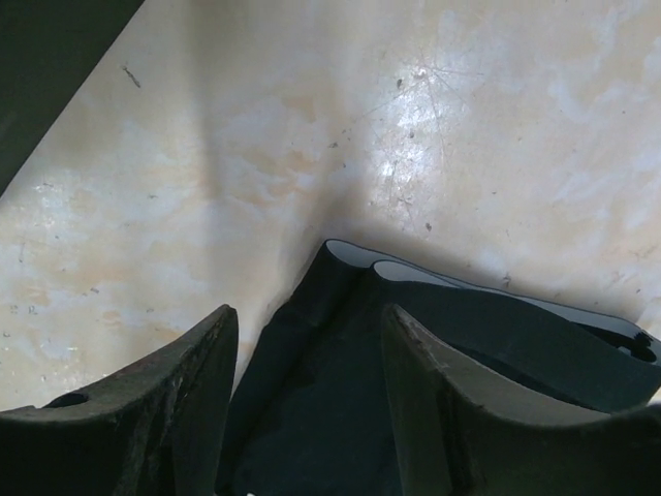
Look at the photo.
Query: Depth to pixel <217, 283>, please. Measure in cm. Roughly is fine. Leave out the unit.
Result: 18
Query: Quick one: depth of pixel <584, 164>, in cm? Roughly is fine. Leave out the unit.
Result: 16
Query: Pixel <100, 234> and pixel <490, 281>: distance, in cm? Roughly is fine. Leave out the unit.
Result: 15
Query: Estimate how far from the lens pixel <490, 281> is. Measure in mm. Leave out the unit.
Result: 185
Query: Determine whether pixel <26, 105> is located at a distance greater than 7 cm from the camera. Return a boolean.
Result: true
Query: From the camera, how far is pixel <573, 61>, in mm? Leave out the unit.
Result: 144
